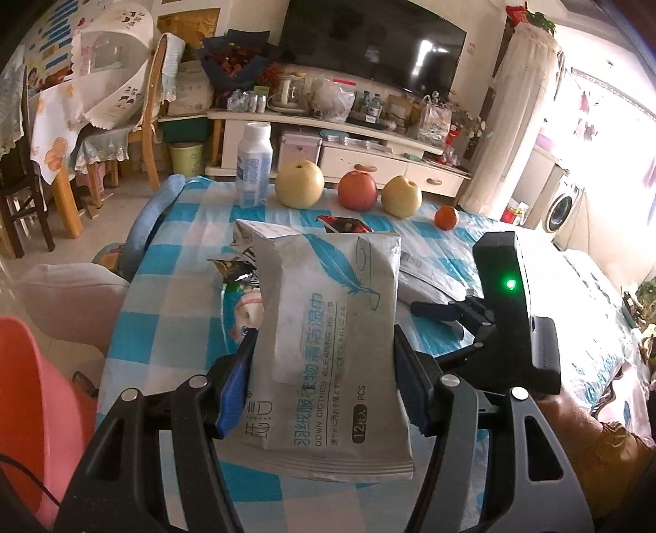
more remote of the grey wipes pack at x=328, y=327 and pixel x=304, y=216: Pixel x=304, y=216
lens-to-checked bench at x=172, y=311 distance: 223 mm
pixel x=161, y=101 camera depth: 922 mm
